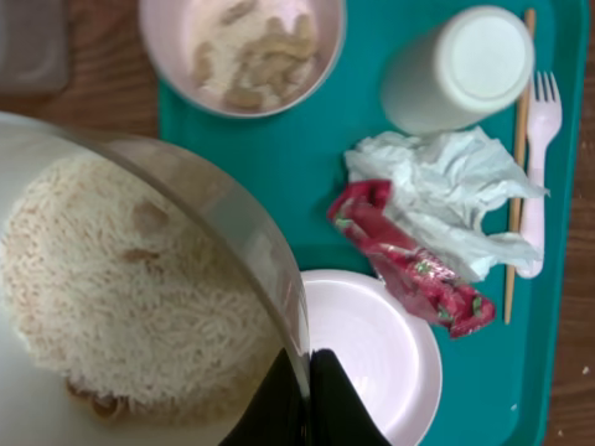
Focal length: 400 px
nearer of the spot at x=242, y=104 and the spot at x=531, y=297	spot at x=242, y=104
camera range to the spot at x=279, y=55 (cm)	26.8
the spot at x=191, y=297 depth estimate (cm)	11.4
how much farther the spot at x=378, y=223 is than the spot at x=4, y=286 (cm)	14.6
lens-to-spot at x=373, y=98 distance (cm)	29.3
